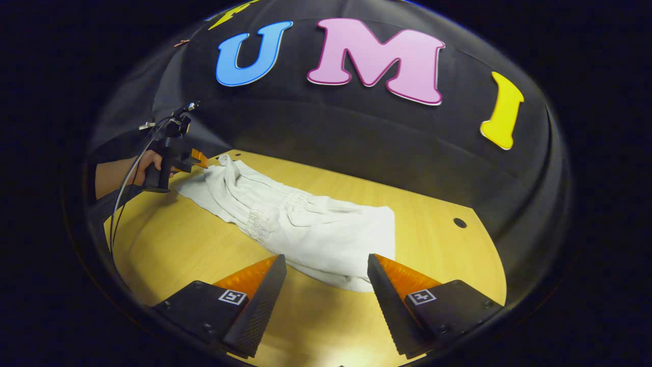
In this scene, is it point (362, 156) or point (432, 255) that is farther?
point (362, 156)

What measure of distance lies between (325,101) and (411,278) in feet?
1.577

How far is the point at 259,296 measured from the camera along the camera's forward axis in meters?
0.071

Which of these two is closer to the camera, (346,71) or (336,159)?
(346,71)

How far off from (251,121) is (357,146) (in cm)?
40.9

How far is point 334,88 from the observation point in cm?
37.1

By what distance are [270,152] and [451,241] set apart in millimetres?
703

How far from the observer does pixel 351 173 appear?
56.1cm

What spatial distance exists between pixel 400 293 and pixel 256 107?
63.6cm

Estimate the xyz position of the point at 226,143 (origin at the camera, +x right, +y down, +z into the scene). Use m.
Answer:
(-0.483, -0.240, 0.650)

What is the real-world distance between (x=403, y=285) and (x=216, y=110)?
0.795 meters

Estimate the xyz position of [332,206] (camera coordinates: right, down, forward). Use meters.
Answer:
(0.013, 0.046, 0.355)

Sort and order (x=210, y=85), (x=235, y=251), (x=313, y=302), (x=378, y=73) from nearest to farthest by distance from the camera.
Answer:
(x=313, y=302) < (x=235, y=251) < (x=378, y=73) < (x=210, y=85)

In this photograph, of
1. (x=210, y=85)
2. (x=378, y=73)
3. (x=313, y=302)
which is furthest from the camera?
(x=210, y=85)

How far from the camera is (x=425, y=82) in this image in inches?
10.97

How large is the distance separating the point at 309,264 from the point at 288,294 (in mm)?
68

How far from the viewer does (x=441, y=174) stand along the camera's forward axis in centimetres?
43.5

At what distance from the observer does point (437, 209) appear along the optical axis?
1.435 ft

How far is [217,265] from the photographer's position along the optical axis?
20.5 cm

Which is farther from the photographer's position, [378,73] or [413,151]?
[413,151]

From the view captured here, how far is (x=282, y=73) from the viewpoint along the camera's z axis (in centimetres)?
36.4

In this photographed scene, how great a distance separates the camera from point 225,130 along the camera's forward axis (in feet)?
1.936

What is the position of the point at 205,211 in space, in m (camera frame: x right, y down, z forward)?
(-0.296, 0.067, 0.314)
